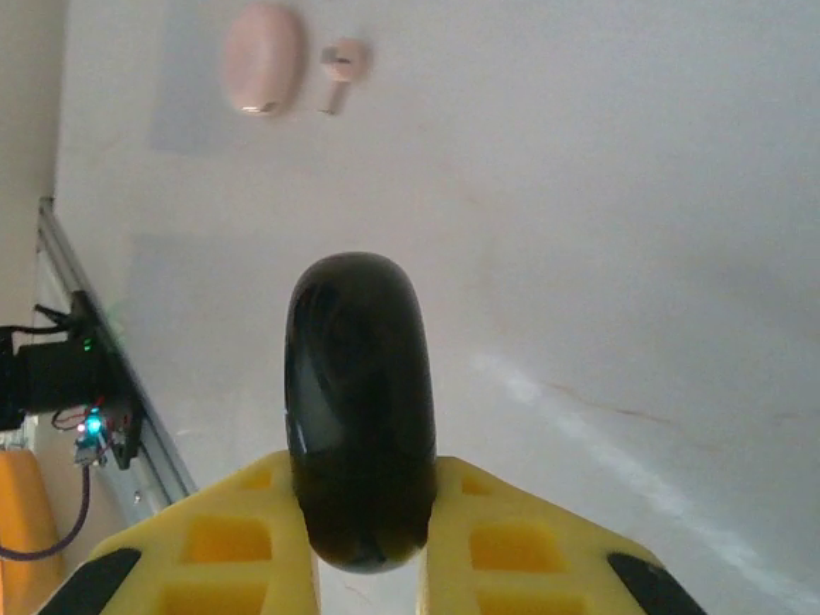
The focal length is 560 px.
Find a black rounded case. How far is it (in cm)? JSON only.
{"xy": [356, 403], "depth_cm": 6.9}
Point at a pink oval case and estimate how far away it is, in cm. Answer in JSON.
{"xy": [262, 57], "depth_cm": 23.8}
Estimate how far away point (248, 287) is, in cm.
29.5
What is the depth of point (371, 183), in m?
0.216
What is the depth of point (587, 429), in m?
0.151
